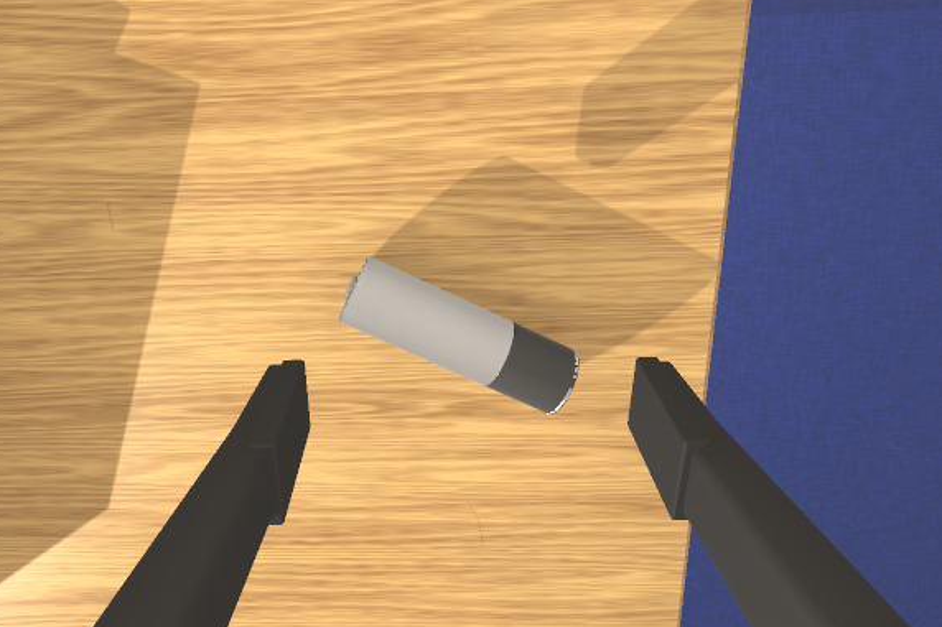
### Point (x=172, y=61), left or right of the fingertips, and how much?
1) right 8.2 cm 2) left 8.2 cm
2)

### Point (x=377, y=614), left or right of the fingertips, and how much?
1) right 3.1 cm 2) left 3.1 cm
2)

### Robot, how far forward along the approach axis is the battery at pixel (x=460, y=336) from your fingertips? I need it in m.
0.016 m

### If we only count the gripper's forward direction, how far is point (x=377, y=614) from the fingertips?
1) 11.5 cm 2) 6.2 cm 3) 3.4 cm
3)

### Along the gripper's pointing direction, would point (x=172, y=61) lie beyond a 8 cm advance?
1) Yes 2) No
2)

